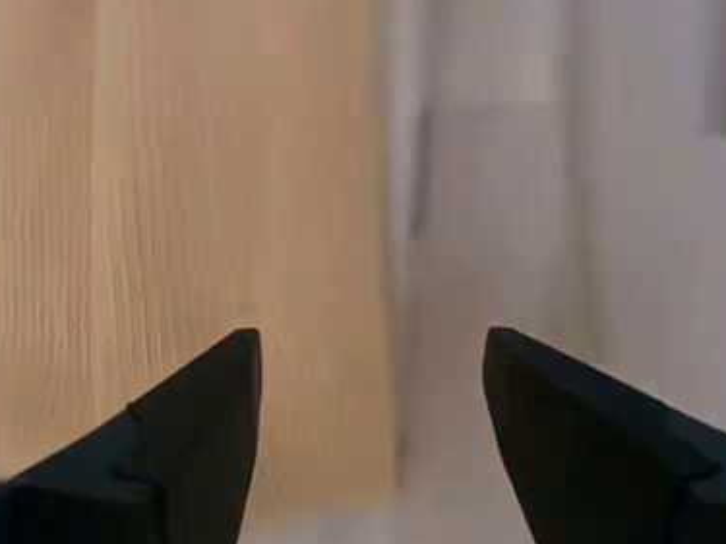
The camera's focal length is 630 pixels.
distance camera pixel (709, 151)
Pixel (709, 151) sits 19.4 centimetres from the camera.
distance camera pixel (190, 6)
In camera coordinates, pixel (190, 6) has a depth of 20.5 centimetres.
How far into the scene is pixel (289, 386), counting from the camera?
Pixel (289, 386) appears at a camera distance of 20.2 centimetres.
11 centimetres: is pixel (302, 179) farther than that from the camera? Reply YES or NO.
YES
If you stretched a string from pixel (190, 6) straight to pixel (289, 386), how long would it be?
The direct distance between pixel (190, 6) and pixel (289, 386) works out to 13.1 centimetres.
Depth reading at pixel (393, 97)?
From the lens, pixel (393, 97) is about 20.0 centimetres away.
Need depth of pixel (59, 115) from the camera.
Pixel (59, 115) sits 20.8 centimetres from the camera.
